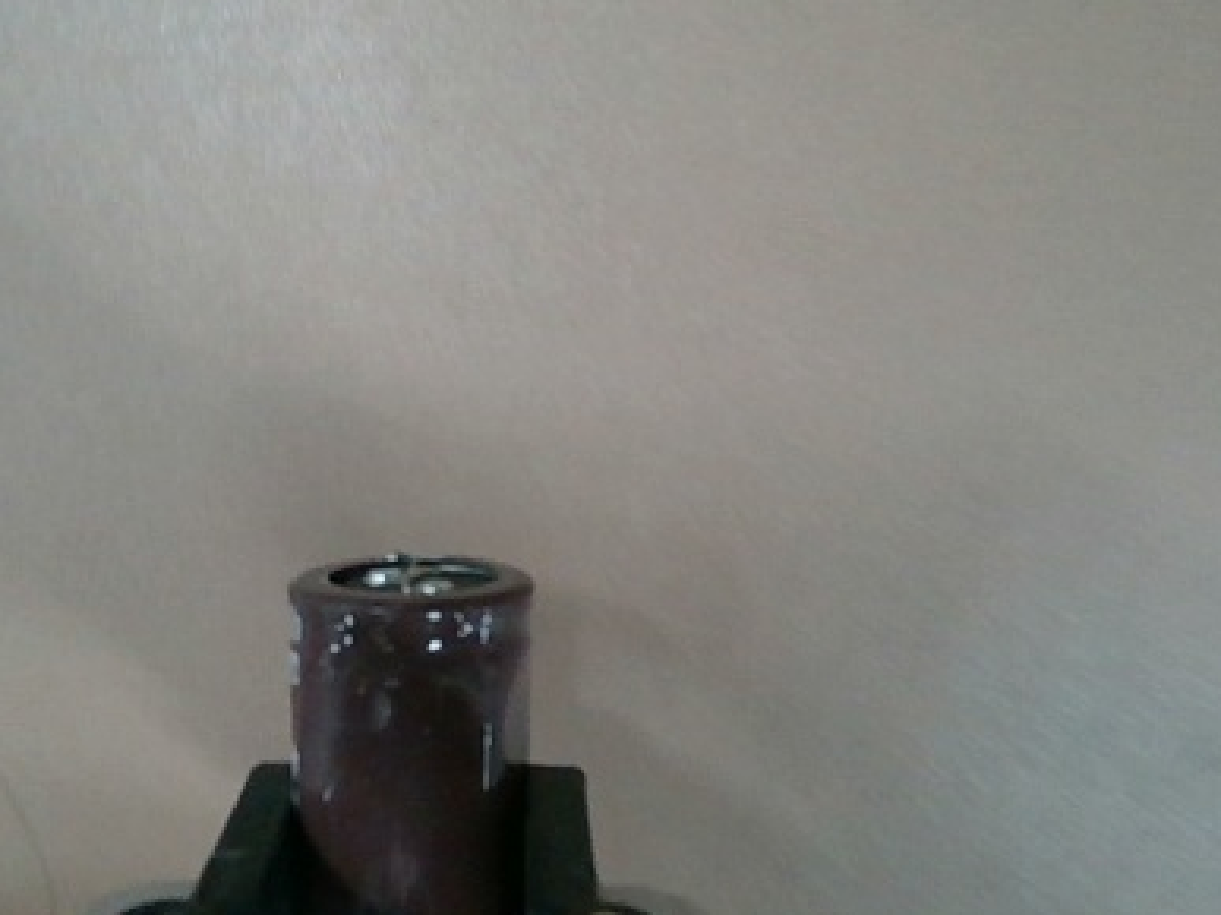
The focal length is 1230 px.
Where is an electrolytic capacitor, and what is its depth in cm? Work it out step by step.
Pixel: (408, 831)
Edge pixels: (304, 836), (522, 836)
Apparent size = 522 − 304 = 218 px
True size ≈ 2.6 cm
Depth = focal length × true size ÷ apparent size = 1230 × 2.6 ÷ 218 = 14.7 cm
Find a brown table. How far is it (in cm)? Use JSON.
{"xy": [481, 121], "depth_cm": 19.5}
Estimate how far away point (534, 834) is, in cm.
14.2
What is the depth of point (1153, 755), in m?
0.198
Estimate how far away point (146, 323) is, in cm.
20.0
